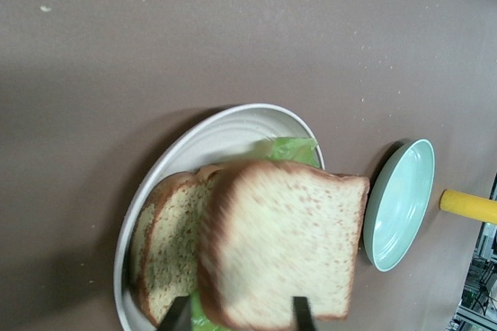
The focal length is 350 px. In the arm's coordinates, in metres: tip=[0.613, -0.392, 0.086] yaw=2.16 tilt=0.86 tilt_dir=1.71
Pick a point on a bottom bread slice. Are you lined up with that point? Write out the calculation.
Bottom bread slice: at (166, 251)
Going straight down, the gripper lands at: (159, 254)
Gap right in the image ≈ 0.005 m
Gap up in the image ≈ -0.001 m
Image right, in the arm's axes = (cos(yaw), sin(yaw)) = (cos(2.16), sin(2.16)) = (-0.556, 0.831)
Image up, in the arm's axes = (-sin(yaw), cos(yaw)) = (-0.831, -0.556)
Move = gap right × image right + gap up × image up = 0.005 × (-0.556, 0.831) + (-0.001) × (-0.831, -0.556) = (-0.002, 0.005) m
Goal = tip + move = (0.613, -0.392) + (-0.002, 0.005) = (0.611, -0.387) m
Length of the move = √((-0.002)² + 0.005²) = 0.005 m
Lined up (within 0.02 m)? 0.005 < 0.02, so yes
